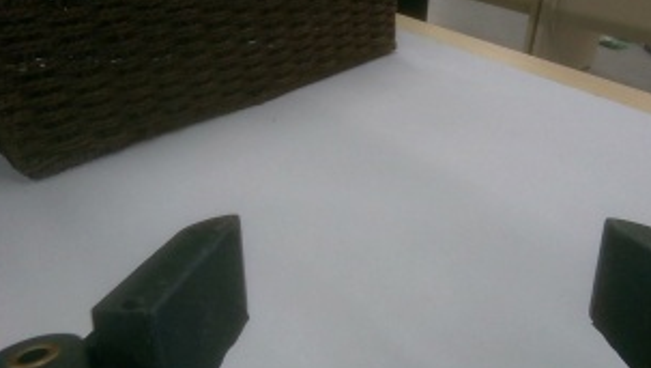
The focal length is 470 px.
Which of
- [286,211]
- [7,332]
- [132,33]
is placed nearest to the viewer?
[7,332]

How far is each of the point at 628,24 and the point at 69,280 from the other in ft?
5.68

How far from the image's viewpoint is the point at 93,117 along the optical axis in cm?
35.8

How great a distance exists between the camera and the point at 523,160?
343 millimetres

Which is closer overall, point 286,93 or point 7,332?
point 7,332

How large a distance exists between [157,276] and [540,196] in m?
0.29

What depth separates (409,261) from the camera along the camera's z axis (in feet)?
0.87

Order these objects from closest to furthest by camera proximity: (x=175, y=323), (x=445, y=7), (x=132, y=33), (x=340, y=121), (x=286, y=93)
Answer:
(x=175, y=323), (x=132, y=33), (x=340, y=121), (x=286, y=93), (x=445, y=7)

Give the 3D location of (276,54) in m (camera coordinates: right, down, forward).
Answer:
(-0.043, -0.115, 0.431)

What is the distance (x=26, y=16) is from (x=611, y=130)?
43.0cm

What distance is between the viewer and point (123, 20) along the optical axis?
13.62 inches

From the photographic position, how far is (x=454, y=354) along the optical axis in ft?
0.70

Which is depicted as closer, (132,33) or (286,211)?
(286,211)

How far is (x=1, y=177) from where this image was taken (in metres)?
0.36

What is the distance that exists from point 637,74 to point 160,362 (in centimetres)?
243.0

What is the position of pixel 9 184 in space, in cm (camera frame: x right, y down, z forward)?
(-22.1, 0.1, 35.3)

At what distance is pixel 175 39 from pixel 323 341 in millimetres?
260

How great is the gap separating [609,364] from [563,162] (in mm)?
176

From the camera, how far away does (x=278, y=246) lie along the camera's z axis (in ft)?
0.93

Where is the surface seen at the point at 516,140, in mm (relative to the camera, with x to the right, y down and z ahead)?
(155, -35, 366)

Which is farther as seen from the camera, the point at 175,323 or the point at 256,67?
the point at 256,67

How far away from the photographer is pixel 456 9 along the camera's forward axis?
90.77 inches

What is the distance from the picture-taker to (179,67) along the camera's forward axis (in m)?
0.38
